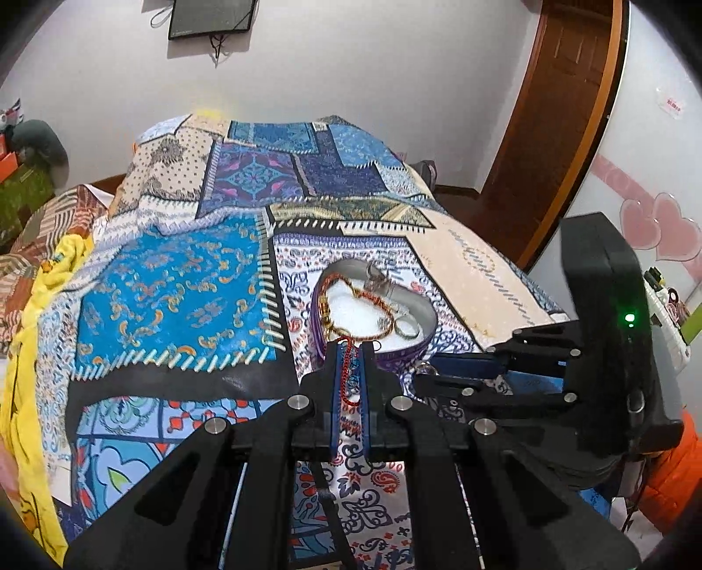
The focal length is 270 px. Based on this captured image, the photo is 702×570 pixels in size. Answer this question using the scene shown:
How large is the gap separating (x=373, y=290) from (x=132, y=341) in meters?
0.204

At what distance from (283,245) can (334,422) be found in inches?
8.61

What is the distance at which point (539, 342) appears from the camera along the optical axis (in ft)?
0.496

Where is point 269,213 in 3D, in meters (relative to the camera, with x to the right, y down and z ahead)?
(-0.113, -0.095, 0.350)

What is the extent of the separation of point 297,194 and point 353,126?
17.00 inches

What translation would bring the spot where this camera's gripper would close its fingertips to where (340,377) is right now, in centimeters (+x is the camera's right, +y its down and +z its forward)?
(-0.4, -0.1, -3.8)

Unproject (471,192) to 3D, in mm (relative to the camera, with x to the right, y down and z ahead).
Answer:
(1025, -771, 2067)

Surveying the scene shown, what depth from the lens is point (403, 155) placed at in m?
1.641

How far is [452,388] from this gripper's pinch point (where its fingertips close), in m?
0.072

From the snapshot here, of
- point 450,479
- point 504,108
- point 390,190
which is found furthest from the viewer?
point 504,108

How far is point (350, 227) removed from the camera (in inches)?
12.93

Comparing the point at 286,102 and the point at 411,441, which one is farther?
the point at 286,102

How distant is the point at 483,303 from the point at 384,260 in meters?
0.124

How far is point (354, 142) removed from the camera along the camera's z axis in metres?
0.691

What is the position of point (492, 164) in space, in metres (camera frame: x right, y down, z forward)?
(1.140, -0.953, 1.818)

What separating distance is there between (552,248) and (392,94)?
120.4cm

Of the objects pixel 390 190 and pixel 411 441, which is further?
pixel 390 190

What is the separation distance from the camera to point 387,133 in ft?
4.853

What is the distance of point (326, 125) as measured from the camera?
28.12 inches

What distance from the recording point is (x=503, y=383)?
19.1cm

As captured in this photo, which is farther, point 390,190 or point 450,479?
point 390,190

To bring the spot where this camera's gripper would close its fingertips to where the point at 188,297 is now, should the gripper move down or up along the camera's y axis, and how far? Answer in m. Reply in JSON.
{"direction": "up", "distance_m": 0.022}

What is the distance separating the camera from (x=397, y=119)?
4.670ft

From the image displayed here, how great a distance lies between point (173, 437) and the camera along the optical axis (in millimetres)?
115

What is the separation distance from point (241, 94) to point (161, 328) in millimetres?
1342

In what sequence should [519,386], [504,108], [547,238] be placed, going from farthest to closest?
1. [504,108]
2. [547,238]
3. [519,386]

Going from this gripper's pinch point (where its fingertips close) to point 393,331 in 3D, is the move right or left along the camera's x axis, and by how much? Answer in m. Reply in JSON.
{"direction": "right", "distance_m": 0.032}
